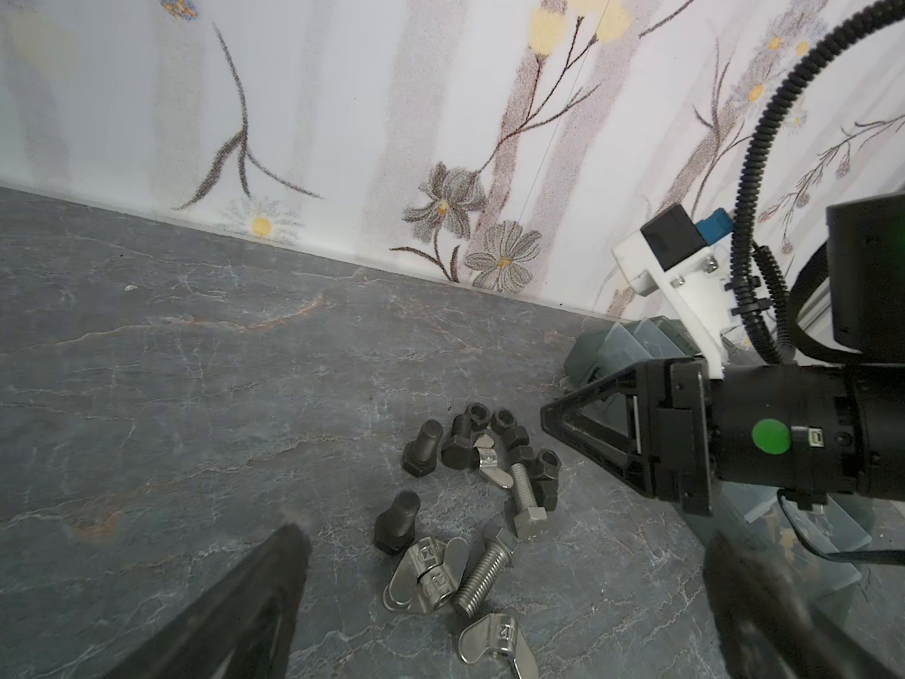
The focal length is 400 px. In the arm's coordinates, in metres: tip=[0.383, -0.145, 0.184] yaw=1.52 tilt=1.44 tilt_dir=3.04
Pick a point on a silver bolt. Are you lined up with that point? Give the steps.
Silver bolt: at (493, 563)
Going straight down, the gripper lands: below the image
Gap right in the image ≈ 0.061 m
Gap up in the image ≈ 0.076 m
Image right, in the arm's axes = (cos(yaw), sin(yaw)) = (cos(1.52), sin(1.52)) = (0.051, 0.999)
Image up, in the arm's axes = (-sin(yaw), cos(yaw)) = (-0.999, 0.051)
Move = gap right × image right + gap up × image up = 0.061 × (0.051, 0.999) + 0.076 × (-0.999, 0.051) = (-0.073, 0.065) m
New position = tip + move = (0.383, -0.145) + (-0.073, 0.065) = (0.310, -0.080) m
Distance to move = √((-0.073)² + 0.065²) = 0.098 m
Lined up (within 0.02 m)? 0.098 ≥ 0.02, so no
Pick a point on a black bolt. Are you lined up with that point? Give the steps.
Black bolt: at (394, 528)
Going straight down, the gripper lands: below the image
Gap right in the image ≈ -0.005 m
Gap up in the image ≈ 0.082 m
Image right, in the arm's axes = (cos(yaw), sin(yaw)) = (cos(1.52), sin(1.52)) = (0.051, 0.999)
Image up, in the arm's axes = (-sin(yaw), cos(yaw)) = (-0.999, 0.051)
Move = gap right × image right + gap up × image up = -0.005 × (0.051, 0.999) + 0.082 × (-0.999, 0.051) = (-0.082, -0.001) m
New position = tip + move = (0.383, -0.145) + (-0.082, -0.001) = (0.301, -0.146) m
Distance to move = √((-0.082)² + (-0.001)²) = 0.082 m
Lined up (within 0.02 m)? 0.082 ≥ 0.02, so no
